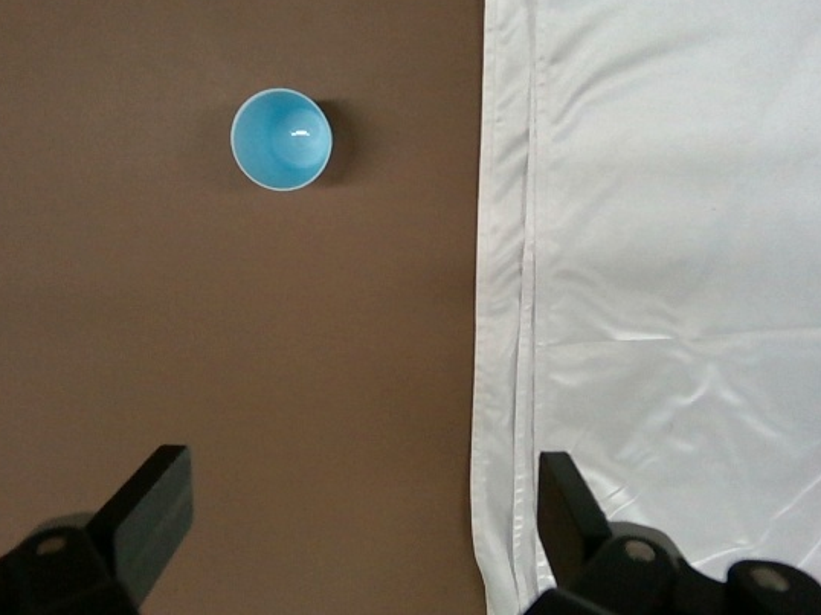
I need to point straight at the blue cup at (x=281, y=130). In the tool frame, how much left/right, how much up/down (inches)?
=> left by 3.8 in / up by 5.5 in
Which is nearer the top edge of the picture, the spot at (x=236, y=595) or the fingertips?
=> the fingertips
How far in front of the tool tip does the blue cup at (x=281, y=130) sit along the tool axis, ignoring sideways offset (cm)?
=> around 37.2 cm
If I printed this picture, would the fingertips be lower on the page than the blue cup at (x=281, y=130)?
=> yes
